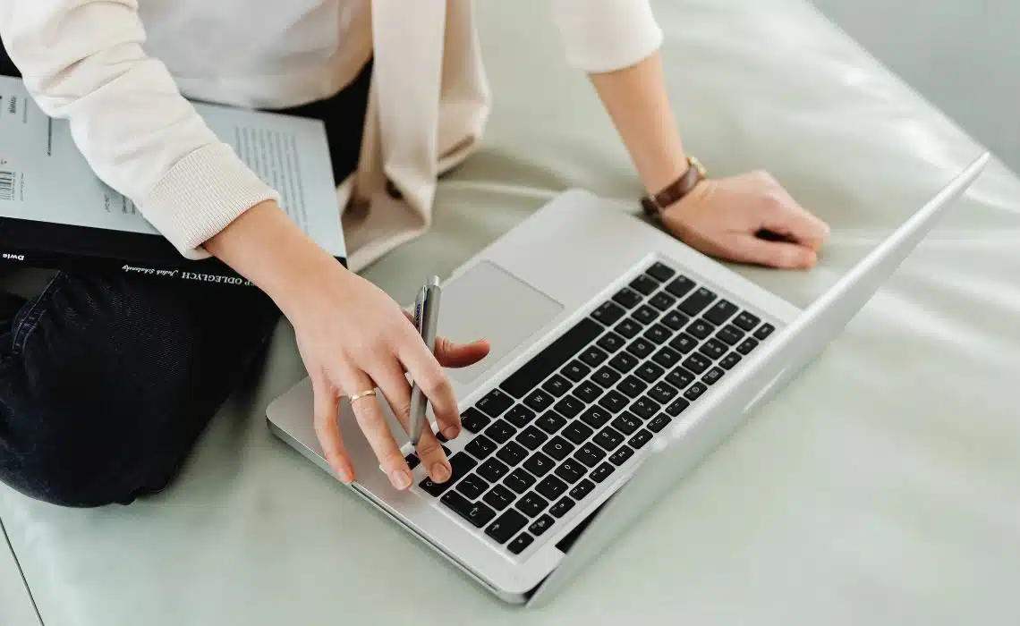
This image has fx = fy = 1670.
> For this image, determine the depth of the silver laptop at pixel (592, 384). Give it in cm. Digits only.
99.1
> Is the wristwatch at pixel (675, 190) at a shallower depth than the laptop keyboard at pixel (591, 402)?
No.
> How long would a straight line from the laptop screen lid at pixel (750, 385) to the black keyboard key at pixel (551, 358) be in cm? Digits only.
14.0
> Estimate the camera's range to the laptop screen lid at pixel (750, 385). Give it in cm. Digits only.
91.4
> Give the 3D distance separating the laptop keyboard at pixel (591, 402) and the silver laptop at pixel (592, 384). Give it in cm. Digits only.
1.6
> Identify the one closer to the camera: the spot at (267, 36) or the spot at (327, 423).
spot at (327, 423)
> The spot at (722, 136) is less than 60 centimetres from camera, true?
No.
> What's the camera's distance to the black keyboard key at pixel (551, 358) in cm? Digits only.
100.4
